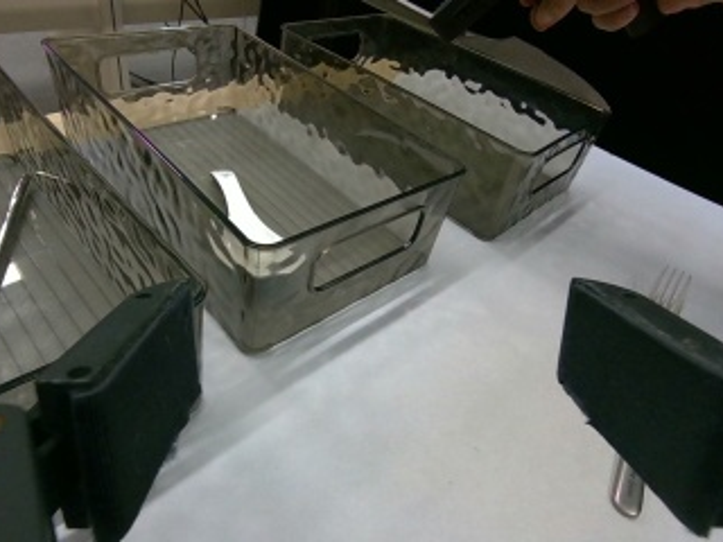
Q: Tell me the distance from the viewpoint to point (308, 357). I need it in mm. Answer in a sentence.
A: In camera coordinates, point (308, 357) has a depth of 262 mm.
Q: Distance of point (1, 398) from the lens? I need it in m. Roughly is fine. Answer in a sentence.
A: Point (1, 398) has a depth from the camera of 0.13 m.
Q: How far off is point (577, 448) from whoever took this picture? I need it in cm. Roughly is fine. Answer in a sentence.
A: Point (577, 448) has a depth from the camera of 25 cm.
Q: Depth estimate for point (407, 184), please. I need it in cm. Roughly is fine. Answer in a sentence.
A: Along the camera's viewing axis, point (407, 184) is 33 cm out.
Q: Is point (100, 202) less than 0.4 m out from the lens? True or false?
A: True.
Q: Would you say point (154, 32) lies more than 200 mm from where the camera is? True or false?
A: True.
